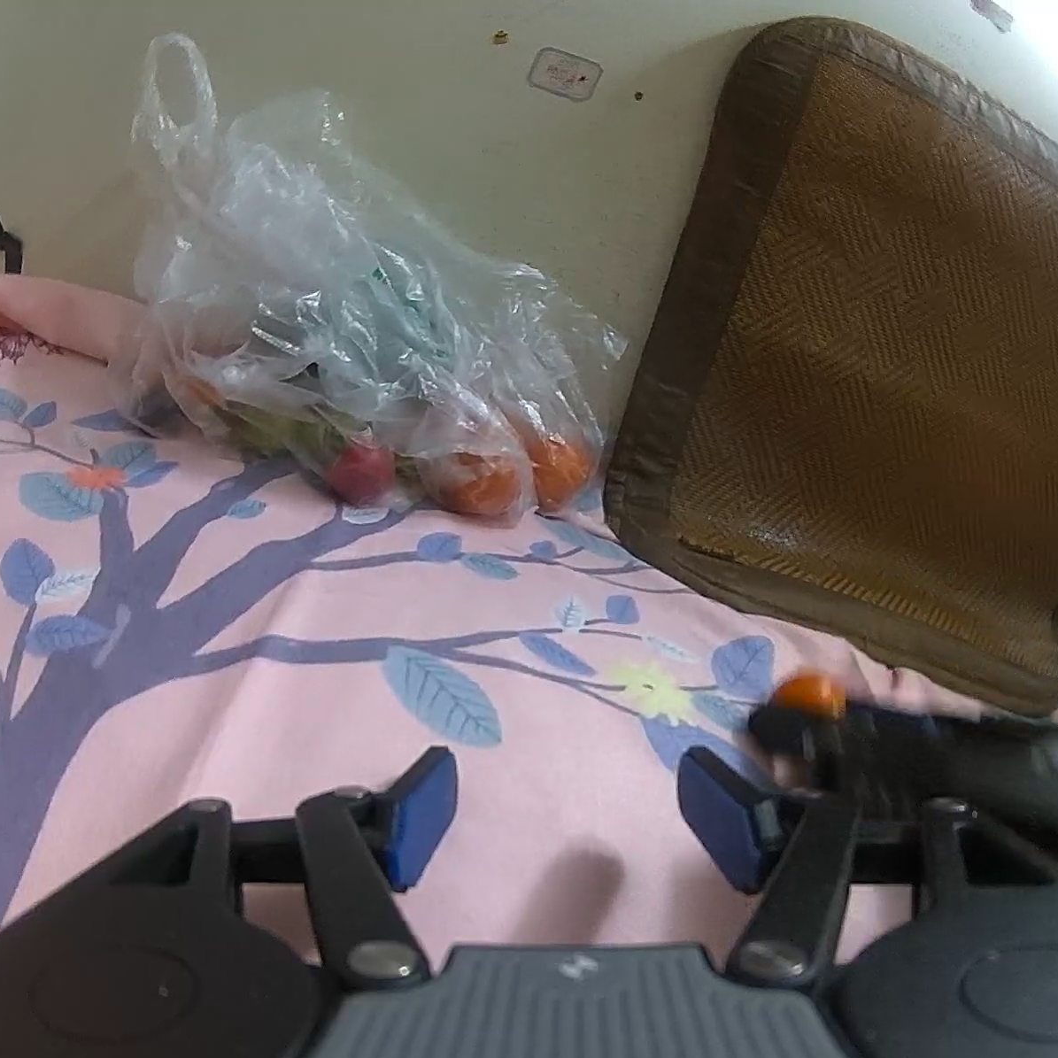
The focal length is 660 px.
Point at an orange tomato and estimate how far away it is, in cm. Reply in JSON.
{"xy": [470, 485], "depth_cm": 28.4}
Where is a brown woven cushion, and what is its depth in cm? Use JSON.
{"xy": [917, 361], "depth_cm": 31.7}
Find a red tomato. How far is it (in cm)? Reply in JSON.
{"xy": [362, 477], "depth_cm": 26.0}
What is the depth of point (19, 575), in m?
0.152
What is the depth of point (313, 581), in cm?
21.1
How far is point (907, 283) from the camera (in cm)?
29.4
